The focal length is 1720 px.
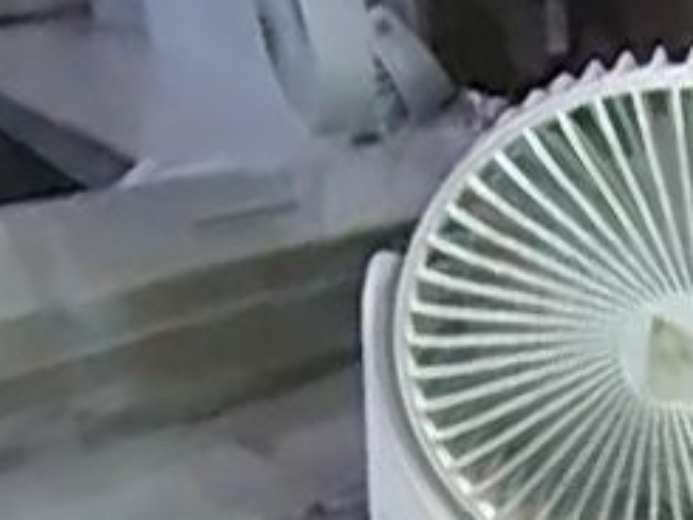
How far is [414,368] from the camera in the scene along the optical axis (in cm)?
51.3

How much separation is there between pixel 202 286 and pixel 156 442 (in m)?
0.067

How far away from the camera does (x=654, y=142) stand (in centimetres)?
47.9

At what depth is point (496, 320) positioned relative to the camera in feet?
1.687

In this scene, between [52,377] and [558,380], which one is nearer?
[558,380]

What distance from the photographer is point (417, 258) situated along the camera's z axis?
19.97 inches

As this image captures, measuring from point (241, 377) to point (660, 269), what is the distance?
0.278 metres

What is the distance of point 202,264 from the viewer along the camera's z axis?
720mm

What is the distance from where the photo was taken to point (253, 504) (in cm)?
62.0

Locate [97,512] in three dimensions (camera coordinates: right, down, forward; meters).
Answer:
(-0.090, 0.093, 0.643)

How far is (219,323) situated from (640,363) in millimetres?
265

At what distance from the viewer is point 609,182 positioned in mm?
485

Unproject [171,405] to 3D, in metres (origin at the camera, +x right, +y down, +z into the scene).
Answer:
(-0.071, 0.060, 0.718)

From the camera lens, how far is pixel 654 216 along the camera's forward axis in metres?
0.487

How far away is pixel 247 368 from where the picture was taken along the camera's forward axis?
2.400ft

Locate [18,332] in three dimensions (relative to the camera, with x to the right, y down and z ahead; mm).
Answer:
(-124, 28, 679)

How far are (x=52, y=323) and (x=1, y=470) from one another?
0.059 meters

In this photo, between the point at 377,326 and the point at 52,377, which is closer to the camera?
the point at 377,326

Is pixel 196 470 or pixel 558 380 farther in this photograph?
pixel 196 470

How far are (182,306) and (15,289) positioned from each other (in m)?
0.070

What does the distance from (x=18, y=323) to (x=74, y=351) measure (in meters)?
0.026
